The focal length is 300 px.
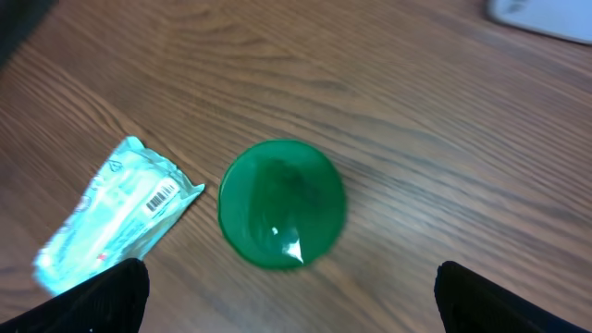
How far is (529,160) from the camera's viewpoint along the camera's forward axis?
0.210 metres

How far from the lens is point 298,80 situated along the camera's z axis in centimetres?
24.9

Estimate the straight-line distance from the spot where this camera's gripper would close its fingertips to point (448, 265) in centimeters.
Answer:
4.7

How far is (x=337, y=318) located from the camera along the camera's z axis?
21.2 cm

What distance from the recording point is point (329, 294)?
0.216 meters

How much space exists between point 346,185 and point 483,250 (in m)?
0.103

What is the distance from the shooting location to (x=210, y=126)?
25.4 cm

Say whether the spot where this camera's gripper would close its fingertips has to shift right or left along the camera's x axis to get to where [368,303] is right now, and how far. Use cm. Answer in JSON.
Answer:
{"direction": "right", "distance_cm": 5.3}

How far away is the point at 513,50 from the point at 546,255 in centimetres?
15.0

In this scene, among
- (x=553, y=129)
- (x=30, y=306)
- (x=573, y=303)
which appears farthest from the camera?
(x=30, y=306)

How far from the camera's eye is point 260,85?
0.832ft

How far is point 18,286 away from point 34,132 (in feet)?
0.453

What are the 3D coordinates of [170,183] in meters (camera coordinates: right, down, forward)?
(-0.095, 0.014, 0.231)

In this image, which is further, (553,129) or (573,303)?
(553,129)

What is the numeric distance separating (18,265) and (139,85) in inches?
7.47

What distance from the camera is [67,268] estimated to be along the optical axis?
8.57 inches

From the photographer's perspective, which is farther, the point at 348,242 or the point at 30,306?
the point at 30,306

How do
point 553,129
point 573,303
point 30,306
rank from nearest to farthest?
point 573,303, point 553,129, point 30,306

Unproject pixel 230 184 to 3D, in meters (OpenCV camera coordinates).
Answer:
(-0.032, 0.010, 0.153)

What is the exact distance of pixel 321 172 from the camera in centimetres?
14.6

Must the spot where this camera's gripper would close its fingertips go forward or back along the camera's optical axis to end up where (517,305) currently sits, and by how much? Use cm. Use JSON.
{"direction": "back", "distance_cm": 3.0}

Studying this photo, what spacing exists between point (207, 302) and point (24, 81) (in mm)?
283

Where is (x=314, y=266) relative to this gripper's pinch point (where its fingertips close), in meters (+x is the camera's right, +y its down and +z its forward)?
(0.015, 0.040, 0.126)

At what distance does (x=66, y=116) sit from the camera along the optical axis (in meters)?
0.280

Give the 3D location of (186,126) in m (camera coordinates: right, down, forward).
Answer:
(-0.092, -0.033, 0.258)

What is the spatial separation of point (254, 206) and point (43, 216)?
0.236m

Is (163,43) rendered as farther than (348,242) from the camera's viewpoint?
Yes
